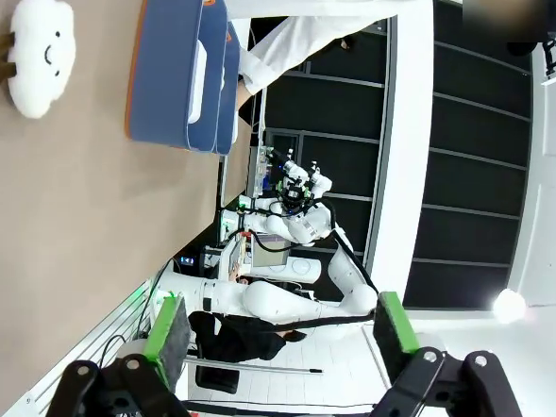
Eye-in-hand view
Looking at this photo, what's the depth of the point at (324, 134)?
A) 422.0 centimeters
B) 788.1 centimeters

A

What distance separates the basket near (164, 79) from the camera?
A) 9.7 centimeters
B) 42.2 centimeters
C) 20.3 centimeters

B

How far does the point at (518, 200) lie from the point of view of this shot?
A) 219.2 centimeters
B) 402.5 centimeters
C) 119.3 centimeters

B

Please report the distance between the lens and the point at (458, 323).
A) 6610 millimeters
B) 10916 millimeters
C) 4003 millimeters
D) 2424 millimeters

C

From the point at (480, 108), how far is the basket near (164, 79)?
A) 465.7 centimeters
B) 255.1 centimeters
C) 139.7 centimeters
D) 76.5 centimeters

A

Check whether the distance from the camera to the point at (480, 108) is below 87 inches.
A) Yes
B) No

B

